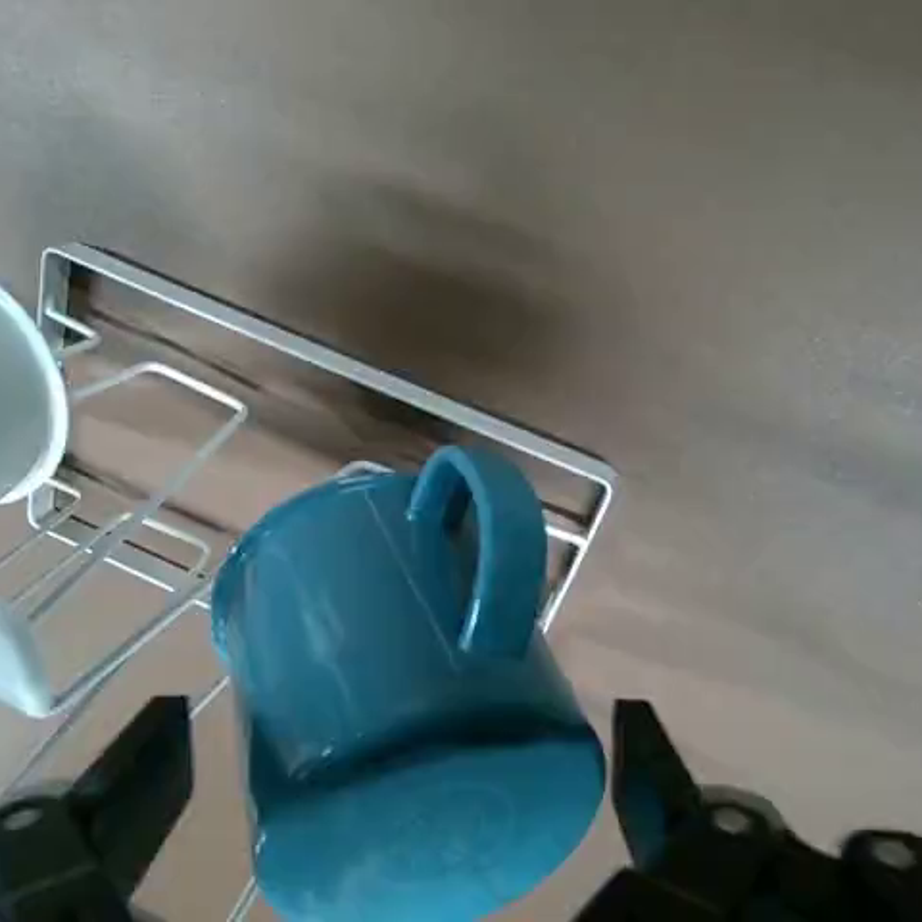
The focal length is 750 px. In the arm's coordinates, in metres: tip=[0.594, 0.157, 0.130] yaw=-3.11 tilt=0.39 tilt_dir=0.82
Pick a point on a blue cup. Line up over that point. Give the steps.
Blue cup: at (404, 702)
Where the gripper would land: (405, 713)
Error right in the picture ≈ 0.010 m
Error up in the picture ≈ 0.026 m
Picture right, in the arm's axes = (cos(yaw), sin(yaw)) = (cos(-3.11), sin(-3.11)) = (-1.000, -0.032)
Picture up, in the arm's axes = (-sin(yaw), cos(yaw)) = (0.032, -1.000)
Move = error right × picture right + error up × picture up = 0.010 × (-1.000, -0.032) + 0.026 × (0.032, -1.000) = (-0.009, -0.026) m
Target = tip + move = (0.594, 0.157) + (-0.009, -0.026) = (0.585, 0.131) m
Distance to move = √((-0.009)² + (-0.026)²) = 0.028 m
Already lined up (within 0.02 m)? 0.028 ≥ 0.02, so no
